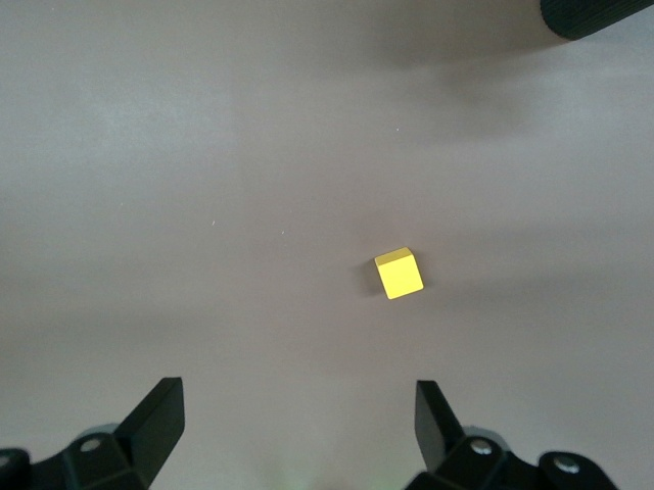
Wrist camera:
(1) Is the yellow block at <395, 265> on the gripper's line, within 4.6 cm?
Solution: No
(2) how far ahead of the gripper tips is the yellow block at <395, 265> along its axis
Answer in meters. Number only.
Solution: 0.361
